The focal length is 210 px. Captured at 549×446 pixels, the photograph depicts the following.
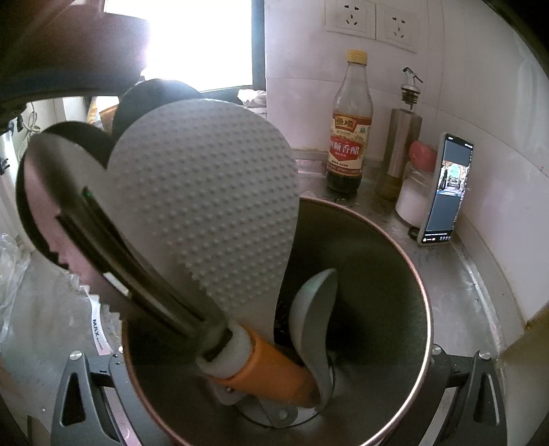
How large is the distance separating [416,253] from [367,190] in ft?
0.519

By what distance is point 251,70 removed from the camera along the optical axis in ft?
1.120

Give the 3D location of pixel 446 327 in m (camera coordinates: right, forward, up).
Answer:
(0.193, 0.168, -0.100)

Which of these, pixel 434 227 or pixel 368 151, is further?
pixel 368 151

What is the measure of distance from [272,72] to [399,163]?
26.5 cm

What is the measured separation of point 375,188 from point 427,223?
0.150 metres

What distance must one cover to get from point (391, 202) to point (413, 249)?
4.50 inches

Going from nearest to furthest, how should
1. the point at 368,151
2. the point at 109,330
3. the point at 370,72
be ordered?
the point at 109,330 → the point at 370,72 → the point at 368,151

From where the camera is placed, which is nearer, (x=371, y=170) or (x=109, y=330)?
(x=109, y=330)

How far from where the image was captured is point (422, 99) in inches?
9.97

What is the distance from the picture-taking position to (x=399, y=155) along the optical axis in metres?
0.292

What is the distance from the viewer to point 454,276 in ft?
0.712

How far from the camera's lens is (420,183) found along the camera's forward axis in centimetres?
24.0

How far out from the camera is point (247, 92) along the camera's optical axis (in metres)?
0.322

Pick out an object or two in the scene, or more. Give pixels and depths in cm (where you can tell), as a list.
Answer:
- oil dispenser (401, 144): 27.7 cm
- white spoon (316, 309)
- vinegar bottle (350, 137): 27.5 cm
- propped phone (446, 192): 20.4 cm
- utensil holder (377, 274)
- dimpled rice paddle (213, 192)

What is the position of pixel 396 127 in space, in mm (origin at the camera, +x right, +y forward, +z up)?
(194, 269, 185)

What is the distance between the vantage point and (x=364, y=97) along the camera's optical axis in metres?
0.241

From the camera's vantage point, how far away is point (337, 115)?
0.267 m
